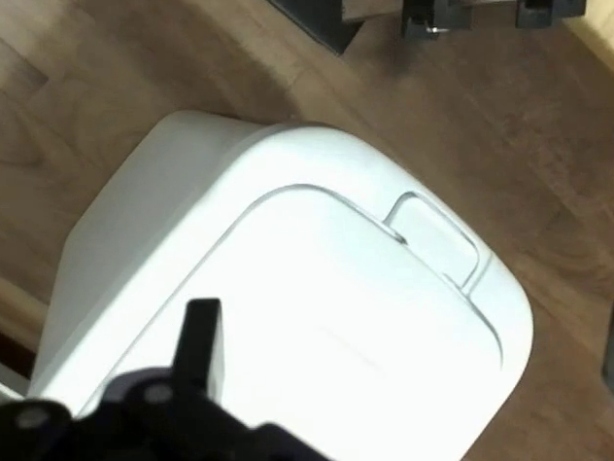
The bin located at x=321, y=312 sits 50.0 cm from the camera.
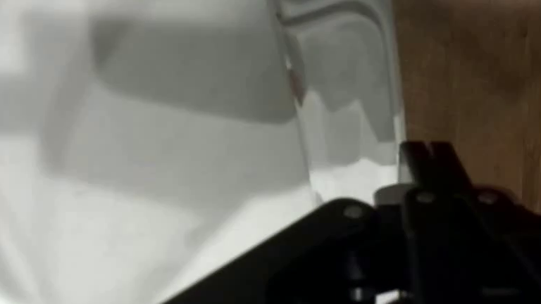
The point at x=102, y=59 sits 13.6 cm from the camera.
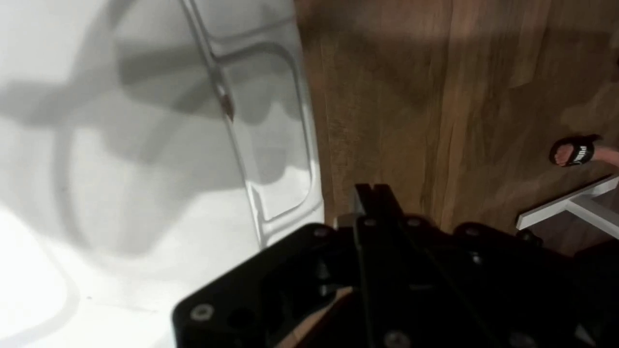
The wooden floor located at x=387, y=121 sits 94.9 cm from the camera.
